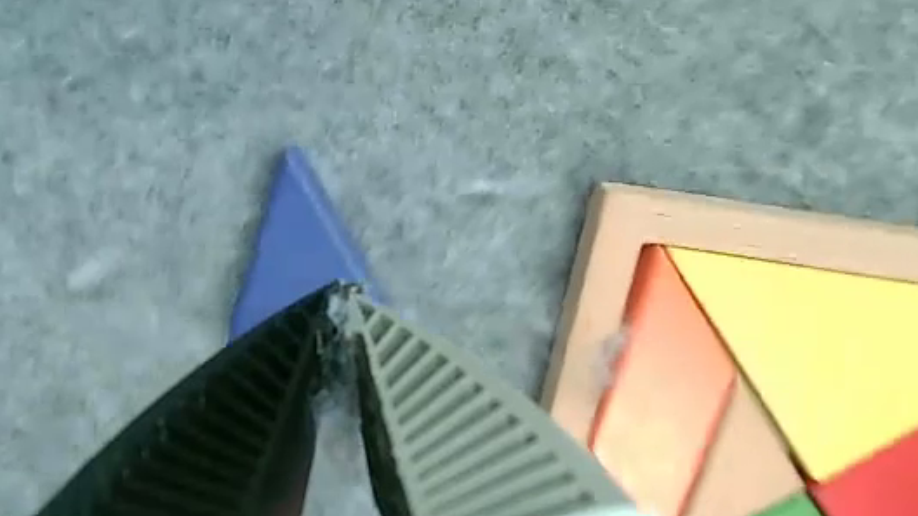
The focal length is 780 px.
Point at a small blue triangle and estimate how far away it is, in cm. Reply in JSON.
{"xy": [308, 251], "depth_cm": 16.2}
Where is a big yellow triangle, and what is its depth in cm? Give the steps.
Location: (830, 346)
Edges: (744, 371), (887, 280)
Apparent size = √((887 − 744)² + (371 − 280)²) = 169 px
Physical size ≈ 3.4 cm
Distance from the camera = focal length × physical size ÷ apparent size = 780 × 3.4 ÷ 169 = 15.7 cm
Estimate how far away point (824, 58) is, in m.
0.159
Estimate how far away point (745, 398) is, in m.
0.173
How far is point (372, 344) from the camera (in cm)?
11.4
